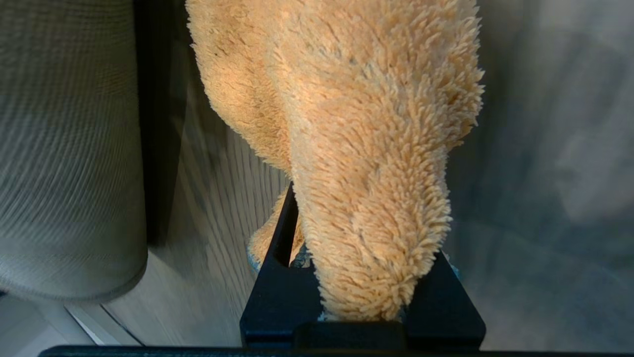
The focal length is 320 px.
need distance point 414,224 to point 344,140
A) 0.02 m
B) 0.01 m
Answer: A
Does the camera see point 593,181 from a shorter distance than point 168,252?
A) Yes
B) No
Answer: A
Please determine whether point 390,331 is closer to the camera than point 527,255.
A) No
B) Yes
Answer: B
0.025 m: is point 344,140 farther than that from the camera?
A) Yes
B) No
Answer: A
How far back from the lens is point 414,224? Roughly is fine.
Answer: 0.06 m.
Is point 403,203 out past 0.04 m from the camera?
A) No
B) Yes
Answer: B
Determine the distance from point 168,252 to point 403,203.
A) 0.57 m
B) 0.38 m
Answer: B
